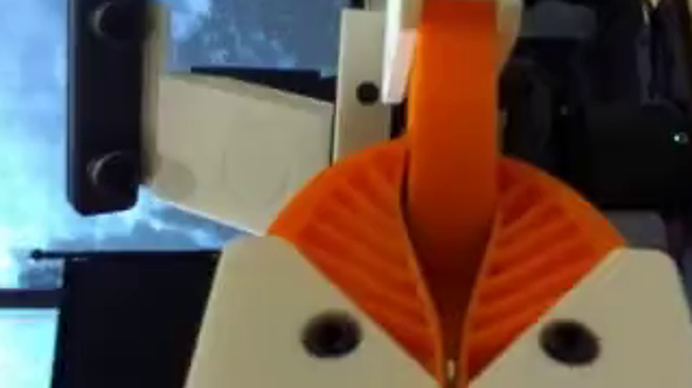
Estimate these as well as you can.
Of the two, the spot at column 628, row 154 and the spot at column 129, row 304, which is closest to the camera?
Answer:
The spot at column 628, row 154
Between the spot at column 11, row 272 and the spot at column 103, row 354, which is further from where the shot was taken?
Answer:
The spot at column 11, row 272
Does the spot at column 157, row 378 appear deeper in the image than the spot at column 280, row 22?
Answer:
No
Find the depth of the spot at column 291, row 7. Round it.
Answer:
2.2 m
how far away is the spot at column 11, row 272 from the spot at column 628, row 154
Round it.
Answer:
2.1 m
